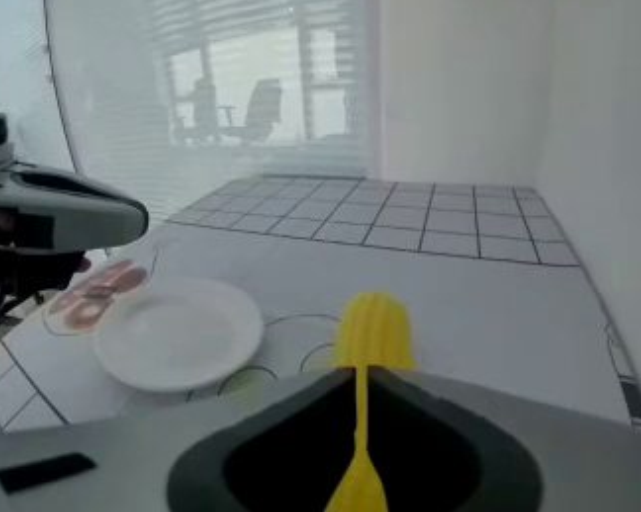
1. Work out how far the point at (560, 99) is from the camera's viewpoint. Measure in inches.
11.6 inches
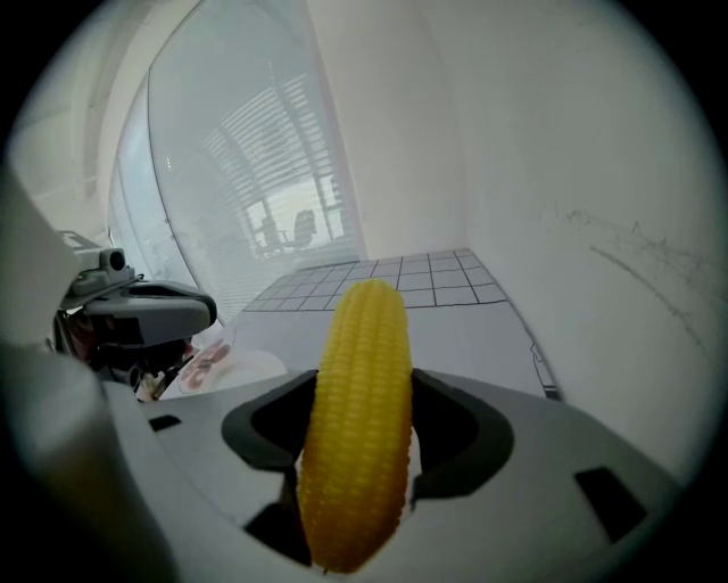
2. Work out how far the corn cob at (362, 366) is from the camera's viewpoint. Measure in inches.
3.0 inches
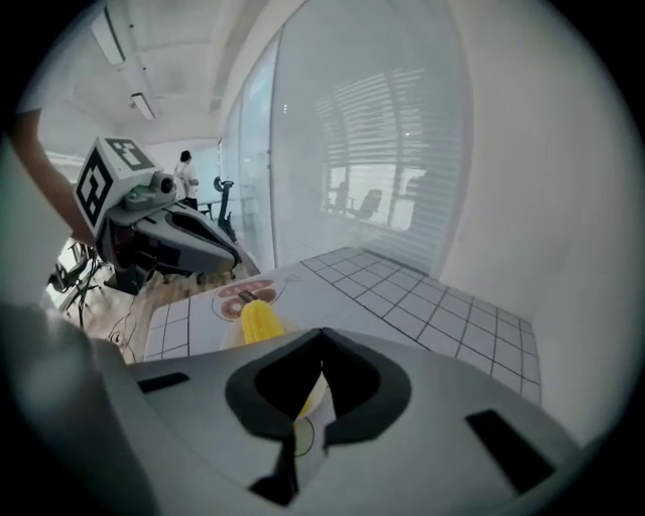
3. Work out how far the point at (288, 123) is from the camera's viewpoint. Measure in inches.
26.5 inches
